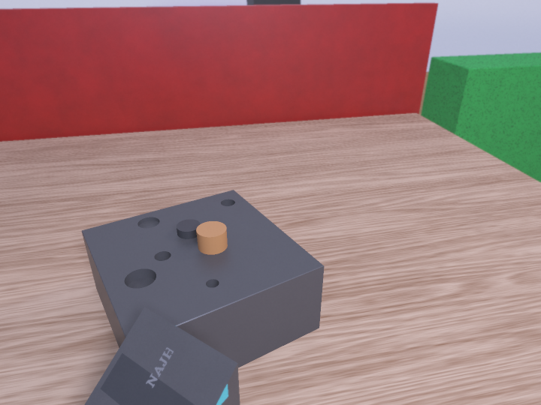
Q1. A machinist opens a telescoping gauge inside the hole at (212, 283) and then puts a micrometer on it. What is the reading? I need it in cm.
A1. 1 centimeter

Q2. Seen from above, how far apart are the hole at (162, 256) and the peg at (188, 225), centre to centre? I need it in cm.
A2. 4 centimeters

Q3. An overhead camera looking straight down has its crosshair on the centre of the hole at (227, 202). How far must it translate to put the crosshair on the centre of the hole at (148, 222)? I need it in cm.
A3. 8 centimeters

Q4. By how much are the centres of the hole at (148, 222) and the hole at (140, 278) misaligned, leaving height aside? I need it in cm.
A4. 8 centimeters

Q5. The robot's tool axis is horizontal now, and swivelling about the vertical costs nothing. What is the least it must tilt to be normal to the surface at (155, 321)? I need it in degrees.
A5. 54°

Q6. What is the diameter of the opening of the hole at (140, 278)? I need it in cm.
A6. 2 centimeters

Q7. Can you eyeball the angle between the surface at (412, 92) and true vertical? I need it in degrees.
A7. 0°

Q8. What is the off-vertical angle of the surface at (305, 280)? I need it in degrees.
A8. 0°

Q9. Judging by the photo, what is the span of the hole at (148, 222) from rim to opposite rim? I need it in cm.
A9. 2 centimeters

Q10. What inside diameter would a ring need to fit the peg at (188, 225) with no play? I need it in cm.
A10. 2 centimeters

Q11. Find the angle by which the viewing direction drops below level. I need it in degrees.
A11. 29°

